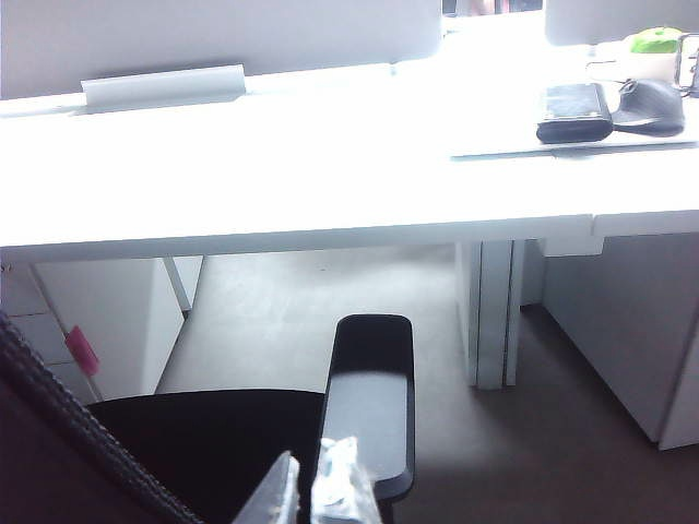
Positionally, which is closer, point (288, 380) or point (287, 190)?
point (287, 190)

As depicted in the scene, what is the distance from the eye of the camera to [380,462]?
418mm

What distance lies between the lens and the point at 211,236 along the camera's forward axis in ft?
1.691

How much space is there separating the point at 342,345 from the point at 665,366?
2.908 ft

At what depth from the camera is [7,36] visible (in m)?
1.135

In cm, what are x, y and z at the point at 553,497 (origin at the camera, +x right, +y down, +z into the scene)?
(43.7, 52.4, 110.5)

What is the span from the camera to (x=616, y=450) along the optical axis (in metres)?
1.188

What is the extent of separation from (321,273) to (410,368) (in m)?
1.460

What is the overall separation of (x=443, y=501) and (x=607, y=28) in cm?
107.7

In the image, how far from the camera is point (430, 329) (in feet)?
5.345

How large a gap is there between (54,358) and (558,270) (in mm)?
1338

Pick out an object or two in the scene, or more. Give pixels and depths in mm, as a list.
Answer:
- computer mouse [654,104]: 637 mm
- black case [573,112]: 637 mm

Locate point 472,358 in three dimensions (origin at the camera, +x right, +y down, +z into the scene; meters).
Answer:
(0.321, 0.270, 1.367)

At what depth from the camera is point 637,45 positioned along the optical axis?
2.795 ft

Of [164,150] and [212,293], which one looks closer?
[164,150]

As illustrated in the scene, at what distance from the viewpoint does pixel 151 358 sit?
1453 mm

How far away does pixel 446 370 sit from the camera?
1.464 m

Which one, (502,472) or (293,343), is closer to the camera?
(502,472)
